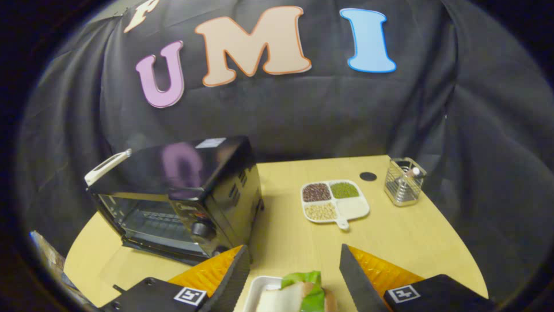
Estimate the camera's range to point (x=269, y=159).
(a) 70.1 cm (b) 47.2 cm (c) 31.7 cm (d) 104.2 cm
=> (a)
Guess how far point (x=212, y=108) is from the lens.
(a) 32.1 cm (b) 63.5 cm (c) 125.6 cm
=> (b)
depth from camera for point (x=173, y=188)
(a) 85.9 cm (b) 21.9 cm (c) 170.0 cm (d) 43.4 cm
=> (b)
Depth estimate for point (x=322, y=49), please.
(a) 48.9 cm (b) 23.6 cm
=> (a)
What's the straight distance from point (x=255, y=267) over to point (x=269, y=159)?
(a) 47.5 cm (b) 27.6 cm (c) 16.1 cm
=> (a)
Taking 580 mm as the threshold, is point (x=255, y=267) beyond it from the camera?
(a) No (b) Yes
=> (a)
